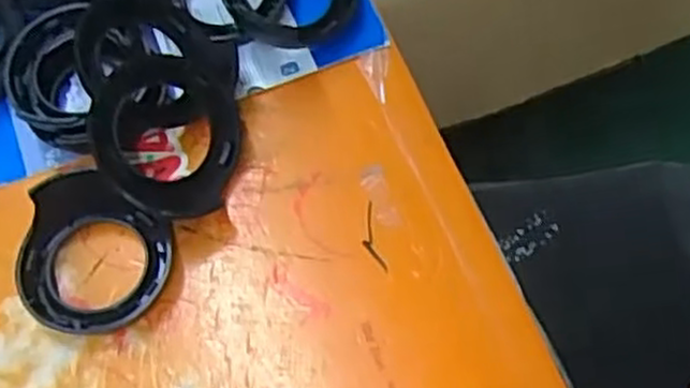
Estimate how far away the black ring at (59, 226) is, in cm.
33.8
